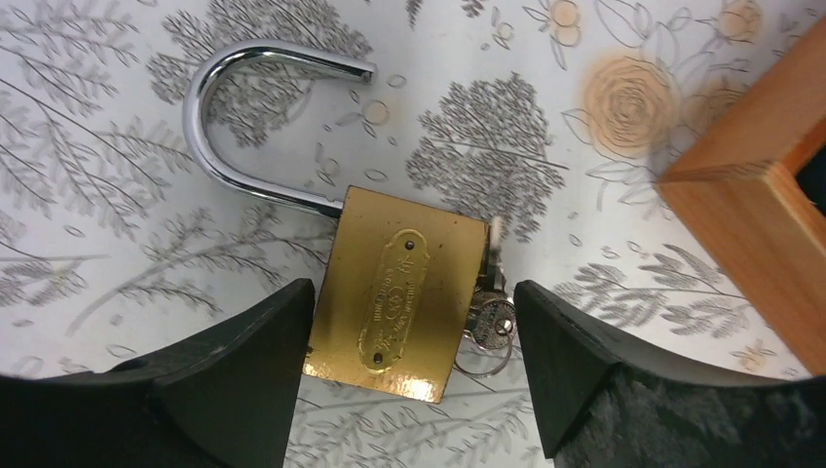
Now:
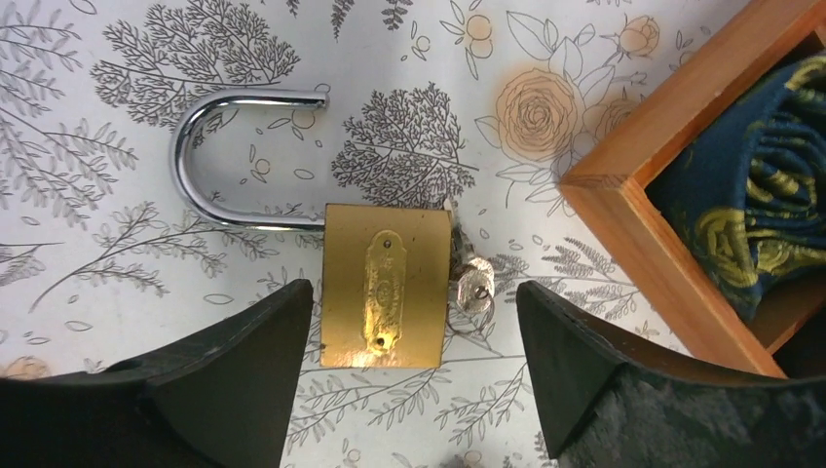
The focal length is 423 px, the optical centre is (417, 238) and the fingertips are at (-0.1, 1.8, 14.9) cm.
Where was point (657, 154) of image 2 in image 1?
[807, 134]
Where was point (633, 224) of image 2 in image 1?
[774, 220]
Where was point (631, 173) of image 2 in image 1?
[776, 157]
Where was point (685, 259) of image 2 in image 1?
out of view
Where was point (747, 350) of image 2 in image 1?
out of view
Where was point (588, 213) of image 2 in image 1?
[698, 213]
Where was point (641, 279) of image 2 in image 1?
[758, 289]
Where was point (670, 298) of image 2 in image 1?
[804, 310]
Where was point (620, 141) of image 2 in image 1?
[736, 130]
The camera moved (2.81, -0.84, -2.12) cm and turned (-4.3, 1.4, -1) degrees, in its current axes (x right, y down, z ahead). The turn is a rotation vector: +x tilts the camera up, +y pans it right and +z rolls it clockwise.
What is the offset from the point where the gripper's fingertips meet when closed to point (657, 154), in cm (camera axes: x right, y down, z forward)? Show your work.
Same point in image 1: (807, 134)
Lens distortion: small
Corrected for the turn = (807, 134) rotated by (4.3, -1.4, 1) degrees = (798, 109)
Parallax in x = 798 − 657 = 141 px
Pixels from centre = 798 − 417 = 381 px
Depth = (focal length × move right − pixels from centre × move ahead) ÷ parallax = (423 × 2.81 − 381 × (-2.12)) ÷ 141 = (1188.63 − (-807.72)) ÷ 141 = 1996.35 ÷ 141 = 14.2 cm
Right of the camera = (x − centre x) × depth ÷ focal length = (657 − 417) × 14.2 ÷ 423 = 8.1 cm
Down from the camera = (y − centre y) × depth ÷ focal length = (154 − 238) × 14.2 ÷ 423 = -2.8 cm
From the fingertips = (right, down, depth) − fingertips = (8.1, -2.8, 14.2) − (-0.1, 1.8, 14.9) = (8.2, -4.6, -0.7) cm
Would the fingertips close on that exact spot? no
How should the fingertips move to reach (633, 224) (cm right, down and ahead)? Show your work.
Same point in image 1: (774, 220)
Lens distortion: small
Corrected for the turn = (774, 220) rotated by (4.3, -1.4, 1) degrees = (759, 195)
Parallax in x = 759 − 633 = 126 px
Pixels from centre = 759 − 417 = 342 px
Depth = (focal length × move right − pixels from centre × move ahead) ÷ parallax = (423 × 2.81 − 342 × (-2.12)) ÷ 126 = (1188.63 − (-725.04)) ÷ 126 = 1913.67 ÷ 126 = 15.2 cm
Right of the camera = (x − centre x) × depth ÷ focal length = (633 − 417) × 15.2 ÷ 423 = 7.8 cm
Down from the camera = (y − centre y) × depth ÷ focal length = (224 − 238) × 15.2 ÷ 423 = -0.5 cm
From the fingertips = (right, down, depth) − fingertips = (7.8, -0.5, 15.2) − (-0.1, 1.8, 14.9) = (7.9, -2.3, 0.3) cm
Would the fingertips close on that exact spot? no
